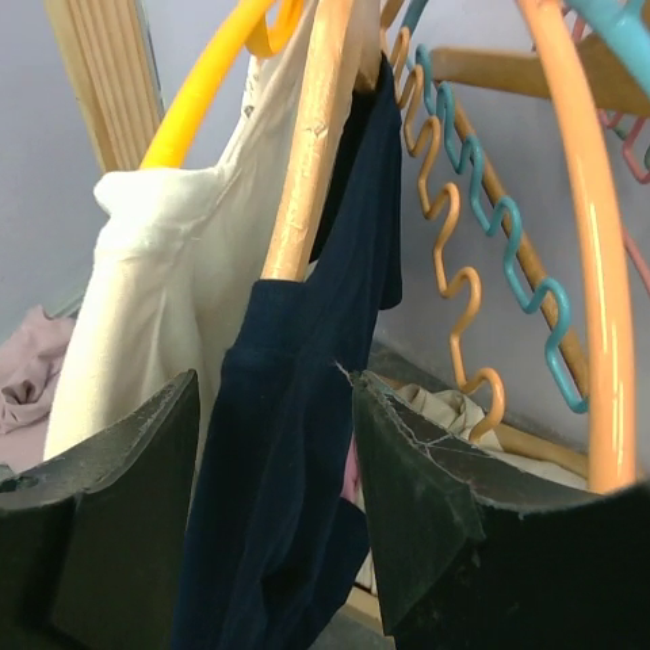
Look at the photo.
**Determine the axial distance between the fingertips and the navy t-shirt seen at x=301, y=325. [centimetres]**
Approx. 3 cm

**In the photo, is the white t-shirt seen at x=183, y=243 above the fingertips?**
Yes

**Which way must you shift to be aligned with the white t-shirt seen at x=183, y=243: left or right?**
Left

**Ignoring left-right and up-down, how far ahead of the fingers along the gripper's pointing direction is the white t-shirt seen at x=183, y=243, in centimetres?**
Approx. 3 cm

